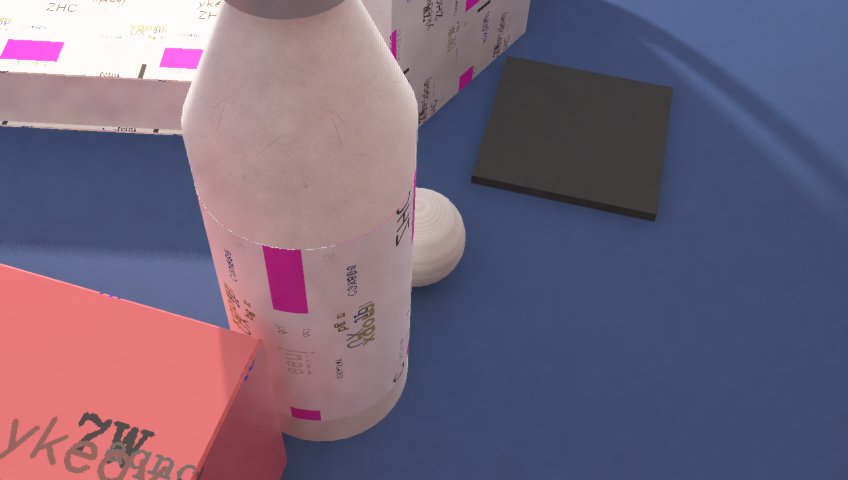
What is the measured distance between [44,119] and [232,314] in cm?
17.0

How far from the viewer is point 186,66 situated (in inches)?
14.00

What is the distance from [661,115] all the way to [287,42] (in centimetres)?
23.9

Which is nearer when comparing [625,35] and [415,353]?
[415,353]

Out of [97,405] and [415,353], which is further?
[415,353]

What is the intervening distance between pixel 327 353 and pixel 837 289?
0.20m

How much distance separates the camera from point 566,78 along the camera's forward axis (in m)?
0.40

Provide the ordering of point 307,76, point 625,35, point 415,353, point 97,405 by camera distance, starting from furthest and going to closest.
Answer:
point 625,35, point 415,353, point 97,405, point 307,76

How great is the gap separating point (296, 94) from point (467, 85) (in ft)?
0.72

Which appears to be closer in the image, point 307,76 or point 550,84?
point 307,76

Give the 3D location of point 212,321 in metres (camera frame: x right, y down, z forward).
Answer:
(-0.074, 0.029, 0.322)

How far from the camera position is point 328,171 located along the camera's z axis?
0.651ft

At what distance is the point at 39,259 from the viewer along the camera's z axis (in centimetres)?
33.6

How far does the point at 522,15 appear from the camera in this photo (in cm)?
40.8

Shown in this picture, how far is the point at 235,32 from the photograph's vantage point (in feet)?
0.61

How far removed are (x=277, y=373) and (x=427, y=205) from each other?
0.08 m

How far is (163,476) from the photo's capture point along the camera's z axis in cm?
20.9

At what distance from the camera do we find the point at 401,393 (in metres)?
0.31

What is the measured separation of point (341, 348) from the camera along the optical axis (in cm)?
25.2

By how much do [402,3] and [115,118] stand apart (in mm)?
132

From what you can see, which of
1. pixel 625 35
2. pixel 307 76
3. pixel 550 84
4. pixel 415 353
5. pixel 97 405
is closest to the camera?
pixel 307 76

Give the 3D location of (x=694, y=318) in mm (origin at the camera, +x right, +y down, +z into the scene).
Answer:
(97, 28, 330)

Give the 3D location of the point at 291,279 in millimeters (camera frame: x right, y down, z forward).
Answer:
(-32, 10, 224)
